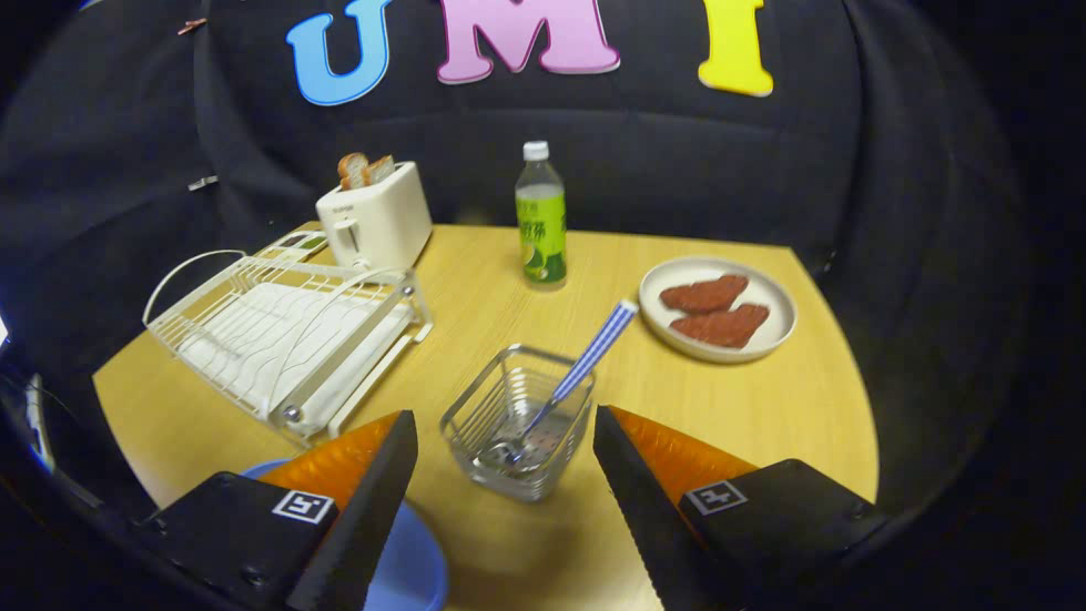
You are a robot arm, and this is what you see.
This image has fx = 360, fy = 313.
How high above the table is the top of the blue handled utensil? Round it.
It reaches 6in.
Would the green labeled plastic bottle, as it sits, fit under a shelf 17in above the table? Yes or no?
Yes
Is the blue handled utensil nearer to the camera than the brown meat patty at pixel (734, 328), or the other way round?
The blue handled utensil, I think.
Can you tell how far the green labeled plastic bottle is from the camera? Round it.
It's about 16in away.
